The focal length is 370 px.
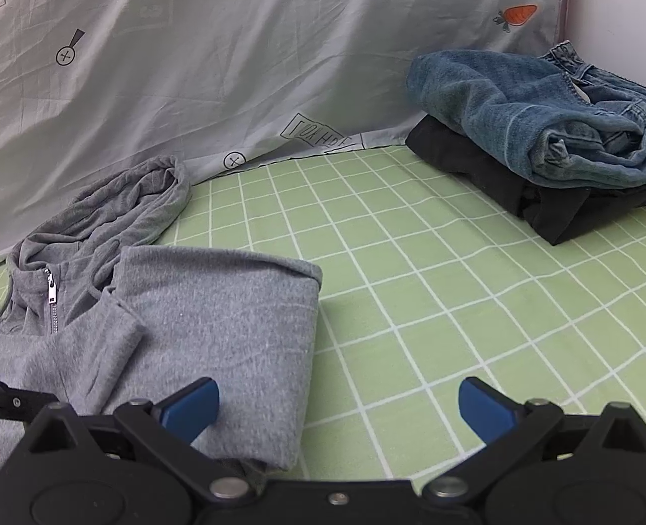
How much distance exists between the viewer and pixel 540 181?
252mm

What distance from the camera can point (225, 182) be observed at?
46.6cm

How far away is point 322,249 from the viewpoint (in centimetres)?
31.4

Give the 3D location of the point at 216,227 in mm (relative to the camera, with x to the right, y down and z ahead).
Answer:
(-109, -37, 373)

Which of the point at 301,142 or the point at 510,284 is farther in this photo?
the point at 301,142

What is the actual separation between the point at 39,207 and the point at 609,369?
2.235 feet

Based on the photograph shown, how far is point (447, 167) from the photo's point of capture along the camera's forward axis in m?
0.383

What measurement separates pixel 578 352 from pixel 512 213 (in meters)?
0.164

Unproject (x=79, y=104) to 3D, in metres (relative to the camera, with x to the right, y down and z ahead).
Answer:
(-0.329, -0.217, 0.391)

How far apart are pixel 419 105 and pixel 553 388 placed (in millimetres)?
325

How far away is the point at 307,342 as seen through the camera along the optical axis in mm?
175

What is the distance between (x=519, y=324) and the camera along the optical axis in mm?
217

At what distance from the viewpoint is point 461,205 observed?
34.6 centimetres

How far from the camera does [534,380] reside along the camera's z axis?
0.602 ft

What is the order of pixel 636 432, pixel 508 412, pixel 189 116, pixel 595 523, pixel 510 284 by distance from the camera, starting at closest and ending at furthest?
pixel 595 523 < pixel 636 432 < pixel 508 412 < pixel 510 284 < pixel 189 116

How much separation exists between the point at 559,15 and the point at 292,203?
1.693ft

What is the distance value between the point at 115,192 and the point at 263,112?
0.222m

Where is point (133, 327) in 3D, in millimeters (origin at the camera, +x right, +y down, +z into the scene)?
(-97, 31, 170)

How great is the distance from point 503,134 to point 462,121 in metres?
0.076

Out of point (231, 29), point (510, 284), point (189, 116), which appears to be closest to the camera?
point (510, 284)

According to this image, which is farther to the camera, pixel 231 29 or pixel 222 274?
pixel 231 29

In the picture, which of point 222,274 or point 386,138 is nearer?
point 222,274

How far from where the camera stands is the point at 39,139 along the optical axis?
1.285ft
